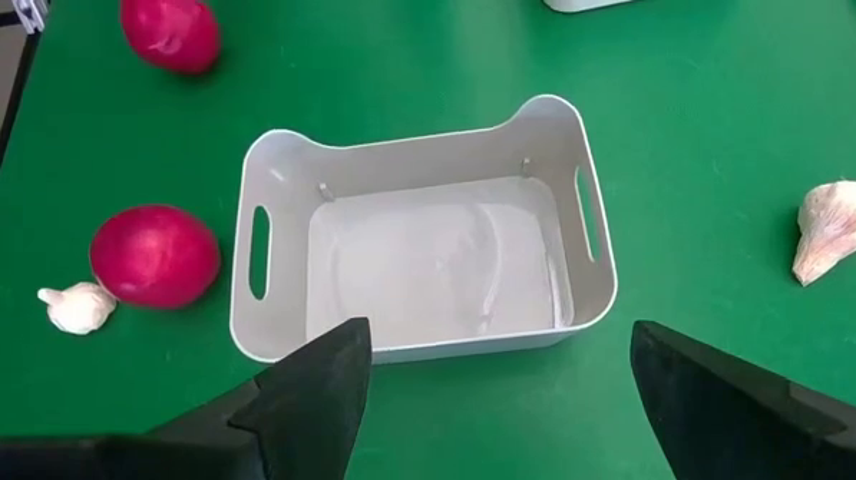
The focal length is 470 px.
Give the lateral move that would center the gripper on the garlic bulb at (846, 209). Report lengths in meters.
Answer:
right by 0.216 meters
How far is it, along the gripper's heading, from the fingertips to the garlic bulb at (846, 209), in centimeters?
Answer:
16.9 centimeters
